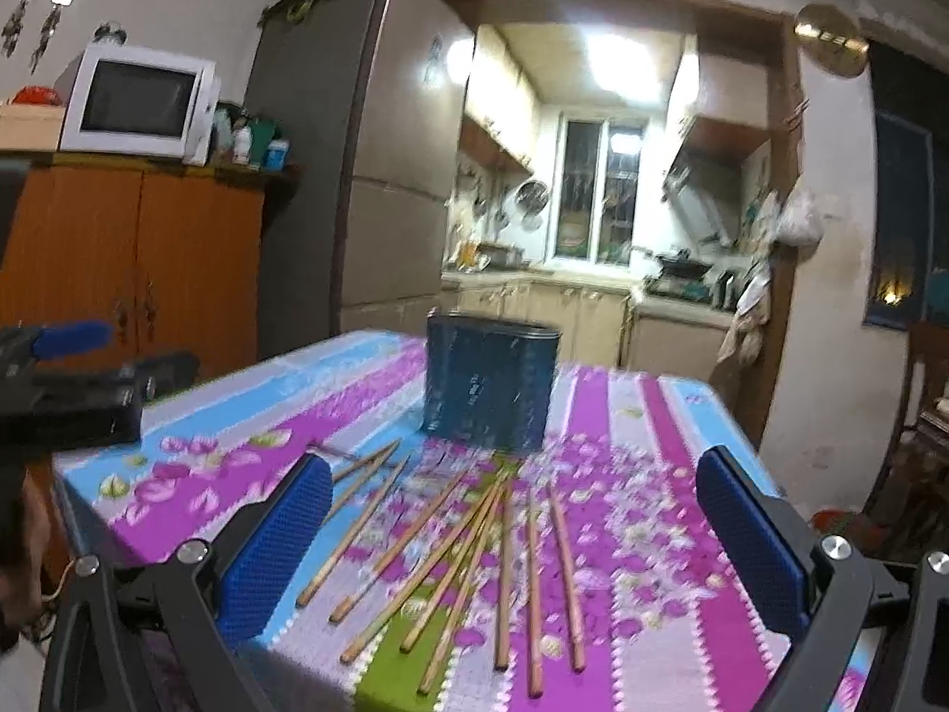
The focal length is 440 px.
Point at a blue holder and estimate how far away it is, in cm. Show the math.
Position in the image: (490, 373)
Endpoints: (475, 446), (495, 319)
Size in pixels = √((495 − 475)² + (446 − 319)²) = 129 px
Actual size ≈ 14.5 cm
Distance from the camera = focal length × actual size ÷ size in pixels = 440 × 14.5 ÷ 129 = 49.5 cm
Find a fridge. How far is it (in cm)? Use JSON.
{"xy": [366, 104], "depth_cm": 101.0}
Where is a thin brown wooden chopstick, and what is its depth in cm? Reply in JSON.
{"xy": [390, 555], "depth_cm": 28.3}
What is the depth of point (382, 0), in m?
0.947
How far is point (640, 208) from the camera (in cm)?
355.2
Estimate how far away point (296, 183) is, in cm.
110.9
